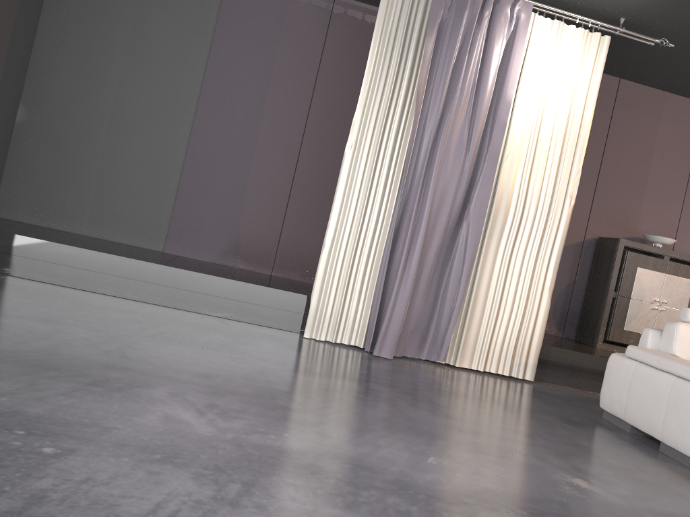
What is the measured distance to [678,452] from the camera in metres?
3.33

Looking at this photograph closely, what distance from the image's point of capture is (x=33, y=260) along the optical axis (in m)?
4.30

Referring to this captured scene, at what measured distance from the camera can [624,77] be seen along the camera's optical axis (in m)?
6.01

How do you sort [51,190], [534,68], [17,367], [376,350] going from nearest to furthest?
[17,367] → [376,350] → [534,68] → [51,190]

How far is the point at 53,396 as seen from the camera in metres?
2.20

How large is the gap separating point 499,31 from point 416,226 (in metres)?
1.60

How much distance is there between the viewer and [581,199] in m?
6.04

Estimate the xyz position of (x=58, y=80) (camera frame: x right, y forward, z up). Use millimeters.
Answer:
(-2528, 5263, 1312)

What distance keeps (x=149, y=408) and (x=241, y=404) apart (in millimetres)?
432

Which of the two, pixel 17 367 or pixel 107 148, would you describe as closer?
pixel 17 367

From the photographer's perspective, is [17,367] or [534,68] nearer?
[17,367]

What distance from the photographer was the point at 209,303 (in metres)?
4.50

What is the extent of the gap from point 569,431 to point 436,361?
142 cm

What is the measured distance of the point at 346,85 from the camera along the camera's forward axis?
5637mm

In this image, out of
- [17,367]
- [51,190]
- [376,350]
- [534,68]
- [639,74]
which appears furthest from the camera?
[639,74]

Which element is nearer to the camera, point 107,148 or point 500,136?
point 500,136

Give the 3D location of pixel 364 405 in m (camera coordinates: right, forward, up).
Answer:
(0.10, 3.01, -0.89)

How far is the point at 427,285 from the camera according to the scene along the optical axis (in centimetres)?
448

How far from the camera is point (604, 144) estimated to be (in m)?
6.06

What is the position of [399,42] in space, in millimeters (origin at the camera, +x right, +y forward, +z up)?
(411, 4519, 1417)

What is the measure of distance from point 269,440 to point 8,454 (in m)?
0.88

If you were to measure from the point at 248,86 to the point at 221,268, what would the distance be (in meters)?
1.70

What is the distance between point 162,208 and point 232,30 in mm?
1750
